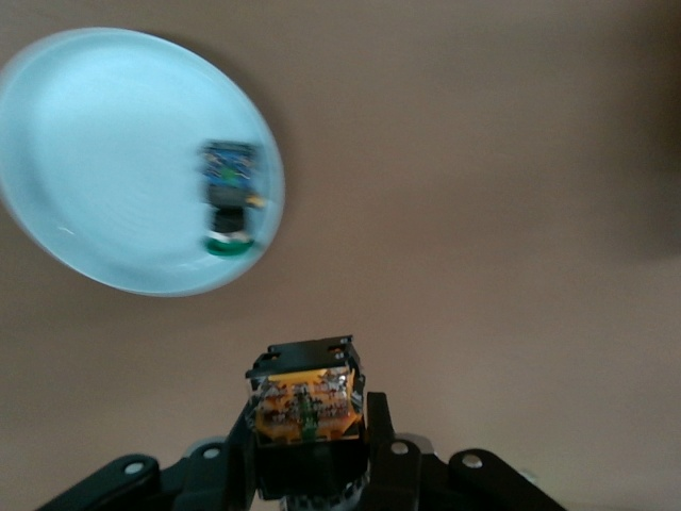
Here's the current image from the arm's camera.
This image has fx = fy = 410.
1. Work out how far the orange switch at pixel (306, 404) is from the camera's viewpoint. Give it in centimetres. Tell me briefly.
Approximately 13.5cm.
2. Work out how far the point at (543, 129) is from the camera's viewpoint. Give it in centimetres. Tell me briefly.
Approximately 31.5cm.
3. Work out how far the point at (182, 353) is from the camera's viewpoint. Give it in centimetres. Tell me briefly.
Approximately 38.0cm.
